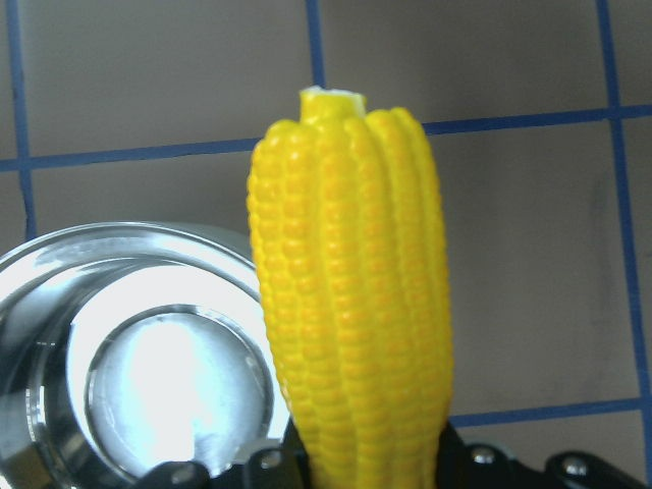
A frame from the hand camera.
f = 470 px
- Could you estimate how far the point at (203, 211) is from the camera (m)?
- 0.383 m.
- How far does the camera sit from the point at (591, 181) (m)?
- Roughly 0.387 m.
- how far apart the point at (594, 304) and the point at (203, 211)
In m, please.
- Somewhere around 0.328 m.
- The point at (381, 123) and the point at (68, 179): which is further from the camera?
- The point at (68, 179), it's more distant.
